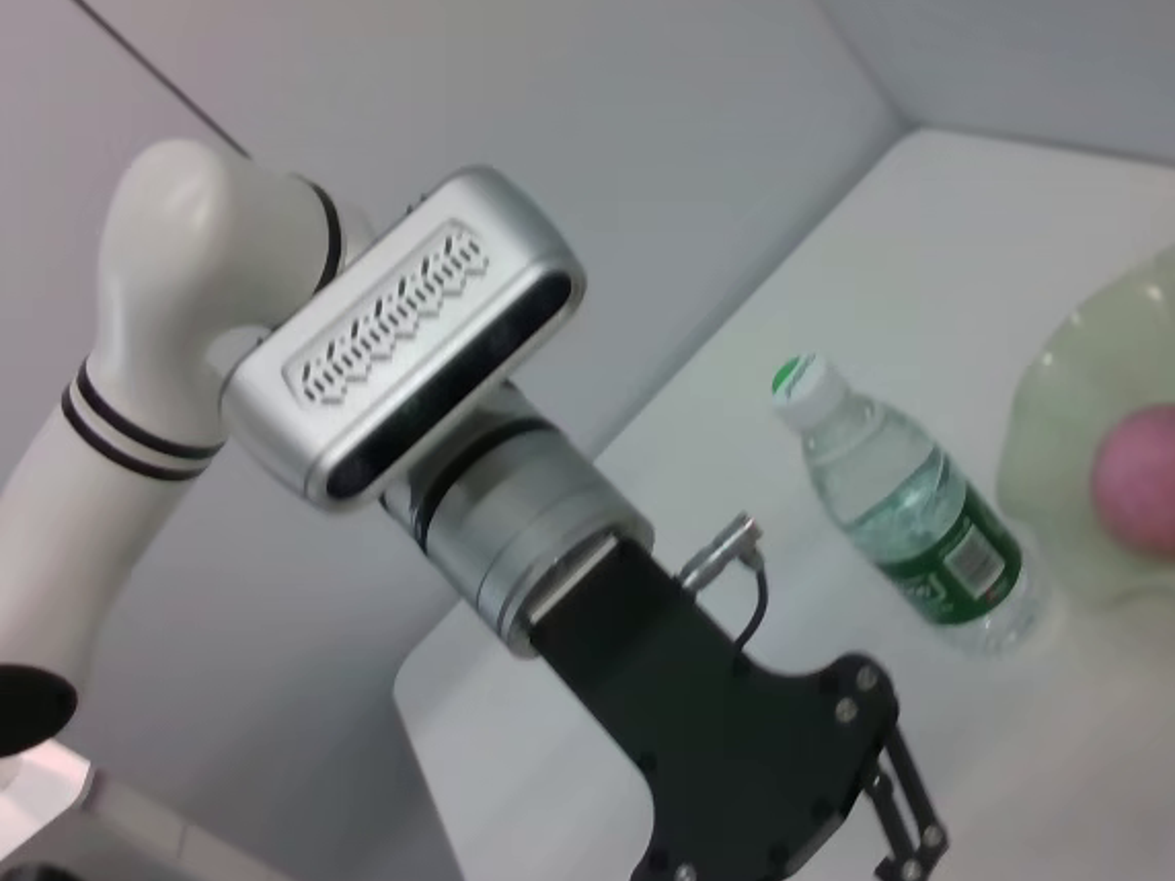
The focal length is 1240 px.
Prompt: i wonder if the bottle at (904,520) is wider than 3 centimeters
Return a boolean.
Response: true

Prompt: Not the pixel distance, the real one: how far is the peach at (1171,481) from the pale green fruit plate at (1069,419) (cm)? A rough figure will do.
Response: I get 8 centimeters.

